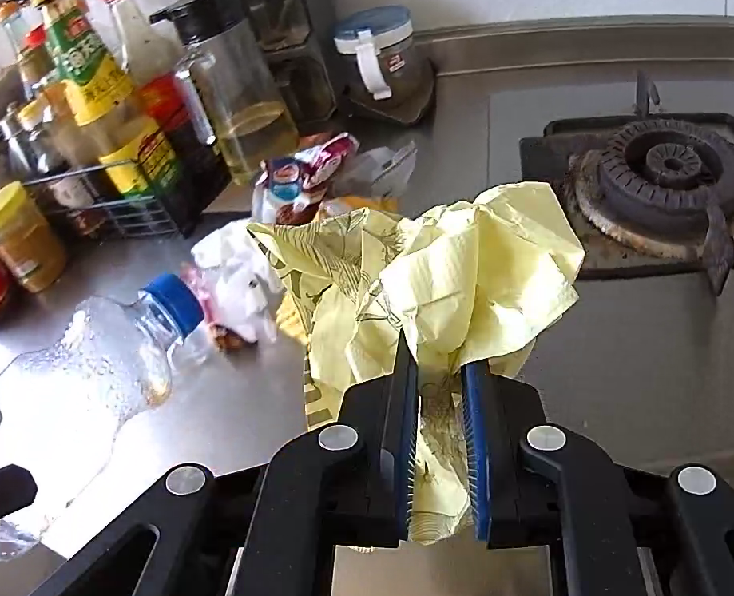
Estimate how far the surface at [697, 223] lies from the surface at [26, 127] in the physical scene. 59.9 cm
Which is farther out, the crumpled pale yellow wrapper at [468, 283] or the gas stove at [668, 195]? the gas stove
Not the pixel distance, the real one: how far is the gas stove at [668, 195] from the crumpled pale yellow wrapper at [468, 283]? 25.4 cm
